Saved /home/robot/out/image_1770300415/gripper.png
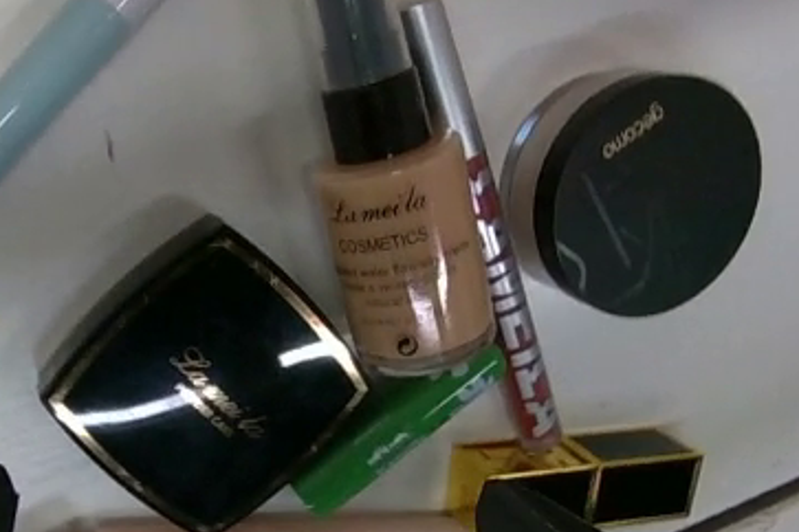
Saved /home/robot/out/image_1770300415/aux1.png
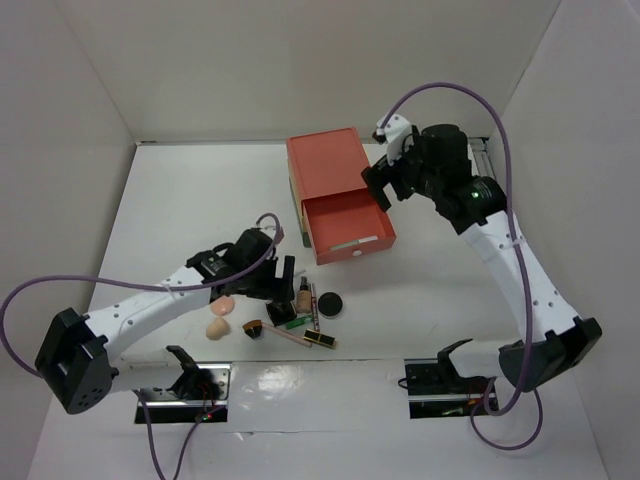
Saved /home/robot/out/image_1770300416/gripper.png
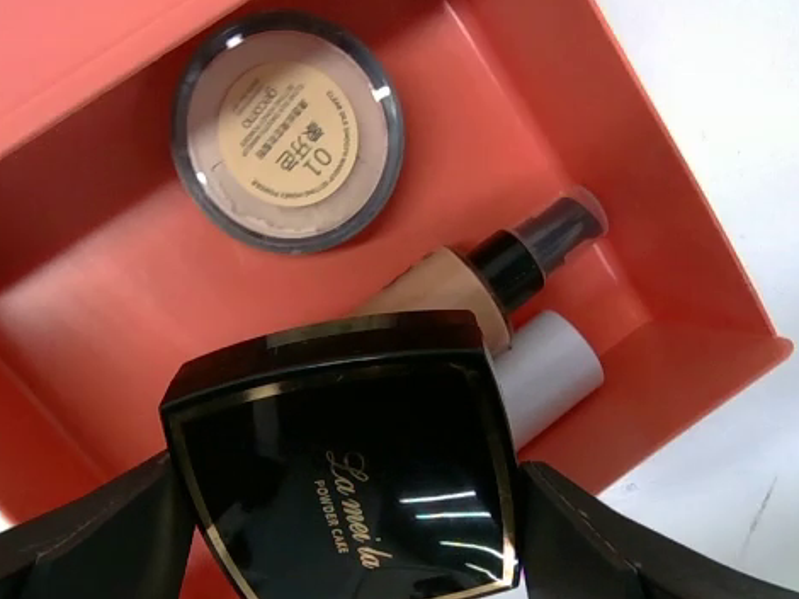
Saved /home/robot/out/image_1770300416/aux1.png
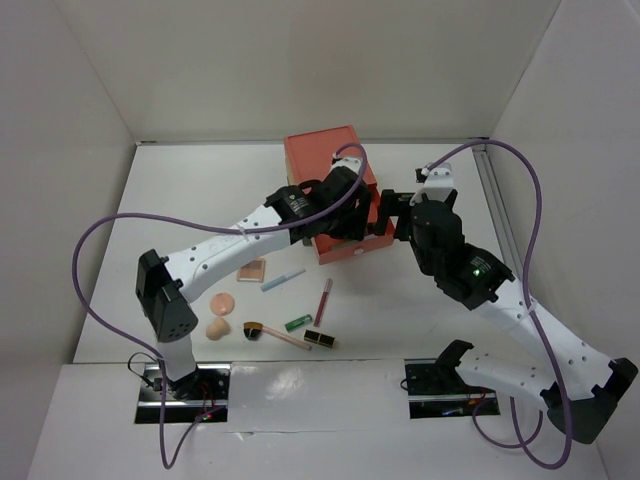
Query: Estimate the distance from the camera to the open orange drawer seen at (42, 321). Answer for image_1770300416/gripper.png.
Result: approx. 19.5 centimetres
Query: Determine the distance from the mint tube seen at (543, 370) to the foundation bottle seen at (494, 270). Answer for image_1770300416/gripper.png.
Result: approx. 3.3 centimetres
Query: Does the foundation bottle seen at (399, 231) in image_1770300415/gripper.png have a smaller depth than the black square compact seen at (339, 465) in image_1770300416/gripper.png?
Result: nope
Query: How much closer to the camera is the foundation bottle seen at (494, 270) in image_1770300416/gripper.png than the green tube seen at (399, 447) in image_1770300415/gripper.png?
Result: 4.1 centimetres
